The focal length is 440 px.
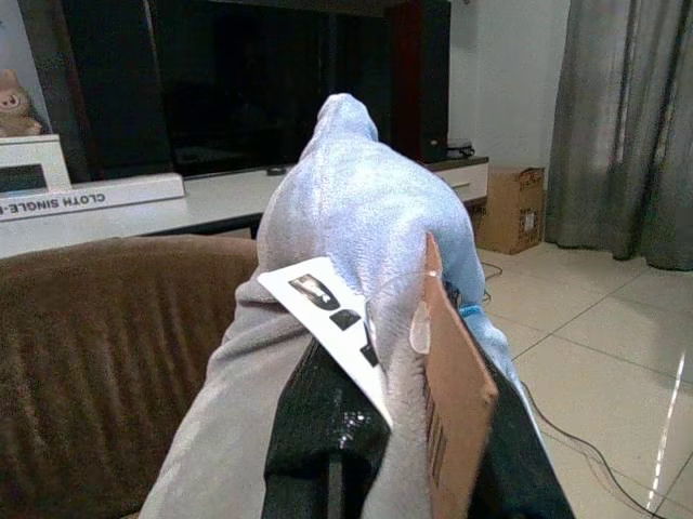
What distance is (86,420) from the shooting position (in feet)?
1.968

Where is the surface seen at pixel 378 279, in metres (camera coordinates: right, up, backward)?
(0.006, -0.004, -0.088)

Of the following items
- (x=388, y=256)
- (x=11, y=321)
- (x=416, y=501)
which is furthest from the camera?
(x=11, y=321)

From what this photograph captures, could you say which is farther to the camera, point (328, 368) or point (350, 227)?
point (350, 227)

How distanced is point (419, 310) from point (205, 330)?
2.034ft

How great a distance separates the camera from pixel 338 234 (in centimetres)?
9.9

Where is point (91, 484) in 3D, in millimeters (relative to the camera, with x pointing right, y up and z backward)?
(-358, -311, -605)

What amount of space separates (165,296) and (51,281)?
15.8 centimetres

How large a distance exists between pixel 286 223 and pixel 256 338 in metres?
0.033

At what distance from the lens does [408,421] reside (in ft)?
0.226

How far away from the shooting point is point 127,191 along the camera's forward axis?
1.086 metres

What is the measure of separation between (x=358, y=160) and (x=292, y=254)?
0.031 metres

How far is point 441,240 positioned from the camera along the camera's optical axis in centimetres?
10.3

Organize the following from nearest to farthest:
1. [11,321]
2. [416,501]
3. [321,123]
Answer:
[416,501]
[321,123]
[11,321]

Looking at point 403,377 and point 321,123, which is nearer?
point 403,377

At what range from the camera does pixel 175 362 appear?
2.101 ft

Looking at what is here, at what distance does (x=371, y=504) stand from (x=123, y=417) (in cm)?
66.8

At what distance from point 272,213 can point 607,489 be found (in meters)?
1.269

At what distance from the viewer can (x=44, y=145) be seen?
4.297 ft

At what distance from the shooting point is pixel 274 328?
116mm

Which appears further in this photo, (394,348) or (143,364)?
(143,364)

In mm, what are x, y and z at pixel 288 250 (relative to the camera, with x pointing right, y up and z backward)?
(-16, 2, -112)

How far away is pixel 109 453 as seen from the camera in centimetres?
61.0
